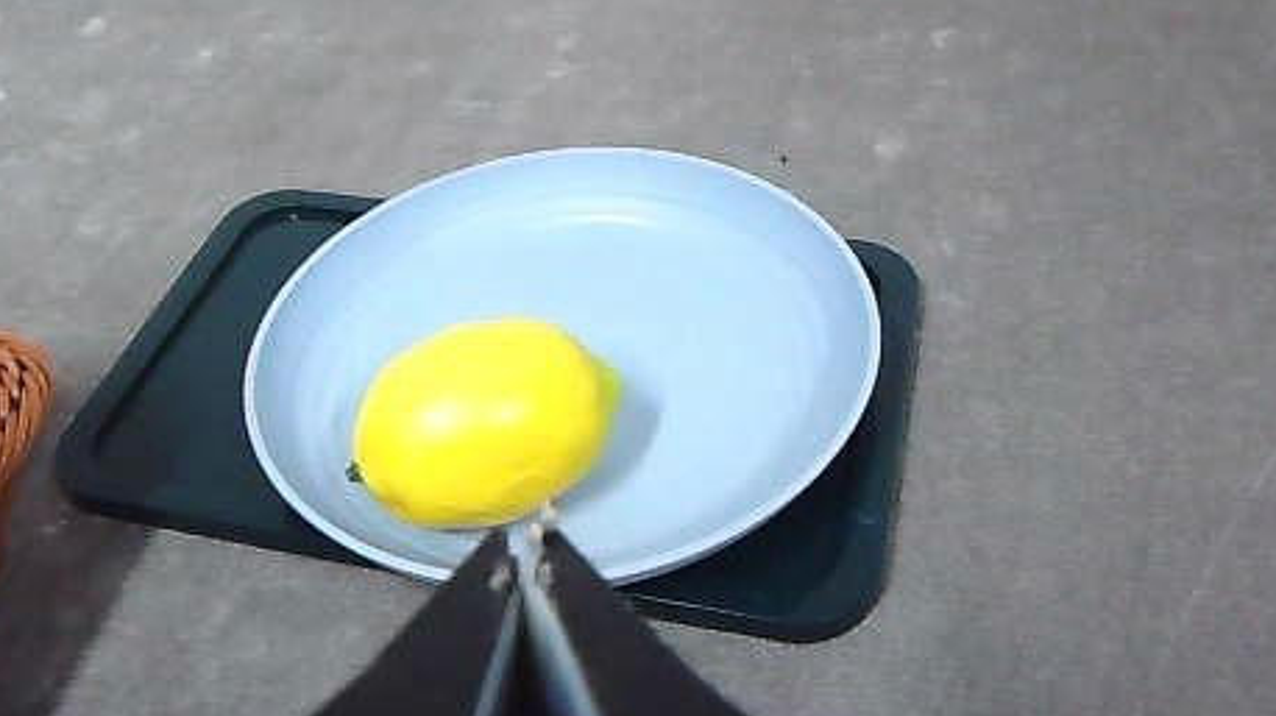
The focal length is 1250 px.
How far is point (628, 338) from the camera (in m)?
0.419
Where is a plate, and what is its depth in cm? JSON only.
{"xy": [725, 310], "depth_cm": 41.7}
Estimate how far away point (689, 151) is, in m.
0.510
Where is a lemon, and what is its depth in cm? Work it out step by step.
Position in the image: (480, 427)
Endpoints: (355, 423), (611, 423)
Size in the image = 611 - 355 = 256 px
Physical size: about 7.1 cm
Distance = focal length * physical size / size in the image = 1250 * 7.1 / 256 = 34.7 cm
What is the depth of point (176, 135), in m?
0.571
